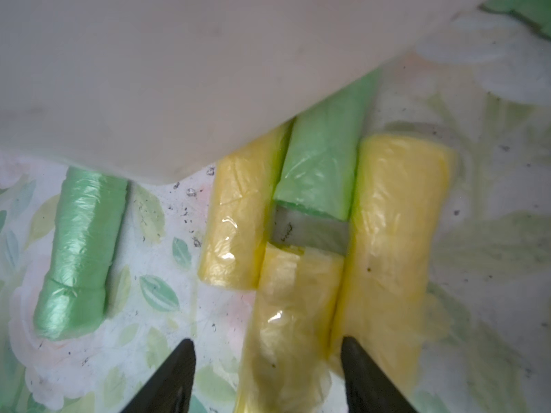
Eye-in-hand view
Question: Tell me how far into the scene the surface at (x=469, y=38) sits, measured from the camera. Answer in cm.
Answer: 12.5 centimetres

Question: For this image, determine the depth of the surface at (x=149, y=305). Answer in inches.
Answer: 6.2 inches

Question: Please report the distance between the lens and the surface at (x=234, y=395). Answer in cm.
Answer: 13.5 centimetres

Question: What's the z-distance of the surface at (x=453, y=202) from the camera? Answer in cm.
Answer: 11.9 centimetres

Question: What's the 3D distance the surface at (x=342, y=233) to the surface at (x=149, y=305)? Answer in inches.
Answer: 5.4 inches

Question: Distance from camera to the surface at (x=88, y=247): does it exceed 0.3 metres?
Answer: no

